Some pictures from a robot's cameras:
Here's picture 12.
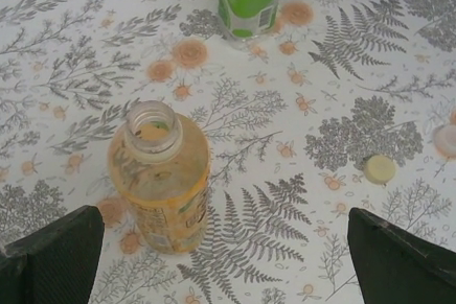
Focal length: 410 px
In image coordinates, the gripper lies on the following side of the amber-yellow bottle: right.
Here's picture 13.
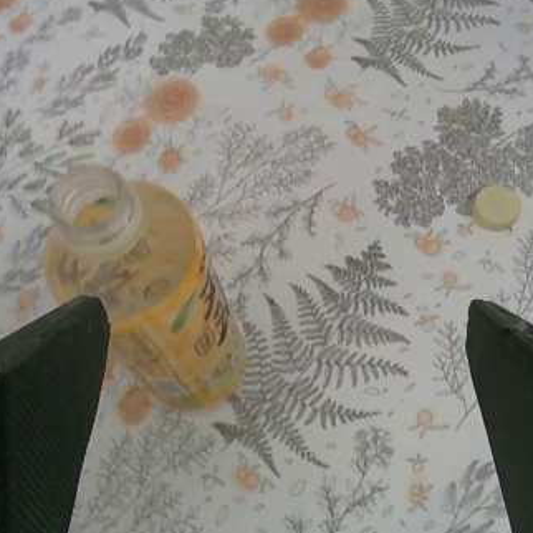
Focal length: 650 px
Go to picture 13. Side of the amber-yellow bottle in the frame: left.
